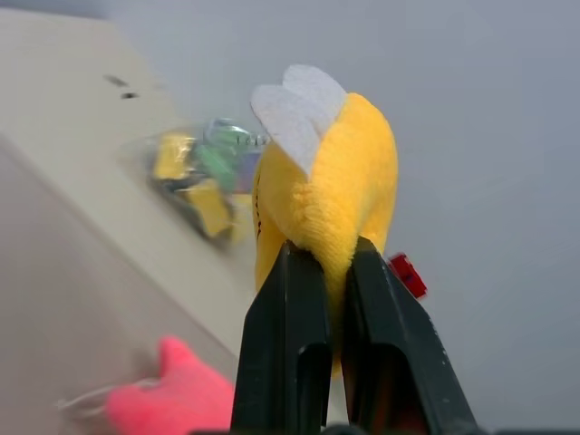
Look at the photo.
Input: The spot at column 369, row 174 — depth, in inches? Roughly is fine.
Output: 4 inches
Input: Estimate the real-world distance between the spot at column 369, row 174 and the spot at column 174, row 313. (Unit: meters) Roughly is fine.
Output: 0.27 meters
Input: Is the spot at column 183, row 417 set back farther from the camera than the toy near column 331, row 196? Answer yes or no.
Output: yes
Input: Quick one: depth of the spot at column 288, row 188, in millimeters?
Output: 81 millimeters
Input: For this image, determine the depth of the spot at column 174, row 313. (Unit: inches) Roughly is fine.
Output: 12 inches
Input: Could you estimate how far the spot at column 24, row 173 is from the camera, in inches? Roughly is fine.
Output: 10 inches
